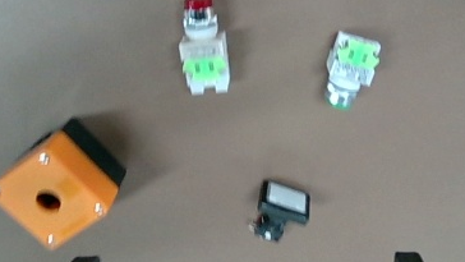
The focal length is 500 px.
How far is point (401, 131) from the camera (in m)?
0.475
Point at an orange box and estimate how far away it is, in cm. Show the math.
Location: (56, 182)
Endpoints: (29, 151), (93, 223)
Apparent span = √((93 - 29)² + (223 - 151)²) = 96 px
Actual span ≈ 8.3 cm
Distance from the camera = focal length · actual span / apparent span = 500 · 8.3 / 96 = 43.2 cm
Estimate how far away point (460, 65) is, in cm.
45.1
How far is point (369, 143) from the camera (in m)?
0.480
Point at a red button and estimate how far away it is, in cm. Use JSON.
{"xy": [203, 51], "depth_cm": 41.3}
